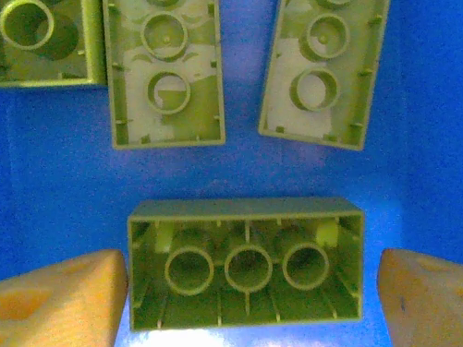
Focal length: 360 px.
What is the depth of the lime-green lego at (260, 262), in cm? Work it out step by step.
Actual size ≈ 6.3 cm
Edges: (130, 266), (361, 259)
Apparent size = √((361 - 130)² + (266 - 259)²) = 231 px
Distance from the camera = focal length · actual size / apparent size = 360 · 6.3 / 231 = 9.8 cm
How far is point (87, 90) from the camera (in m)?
0.113
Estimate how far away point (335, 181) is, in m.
0.122
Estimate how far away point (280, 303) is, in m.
0.104
